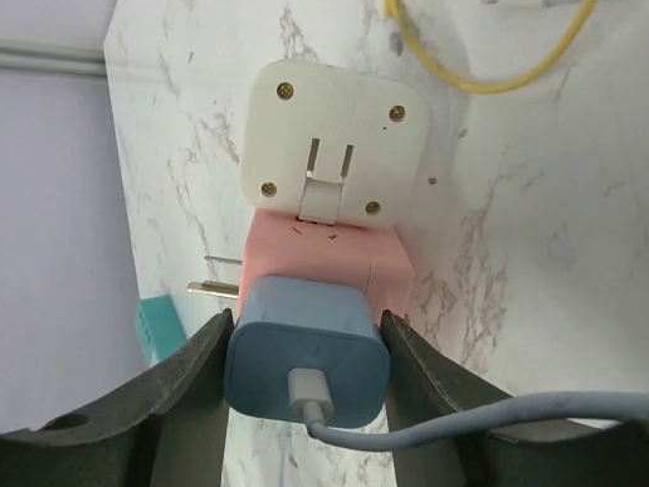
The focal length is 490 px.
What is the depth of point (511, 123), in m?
0.166
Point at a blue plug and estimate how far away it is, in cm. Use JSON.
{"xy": [296, 322], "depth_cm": 12.5}
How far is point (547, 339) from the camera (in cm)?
16.3
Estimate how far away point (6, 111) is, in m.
0.622
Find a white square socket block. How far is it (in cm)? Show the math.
Location: (335, 136)
Opposite edges: (245, 128), (418, 163)
Apparent span = √((418 - 245)² + (163 - 128)²) = 177 px
Actual span ≈ 6.5 cm
Depth = focal length × actual span / apparent span = 490 × 6.5 / 177 = 18.0 cm
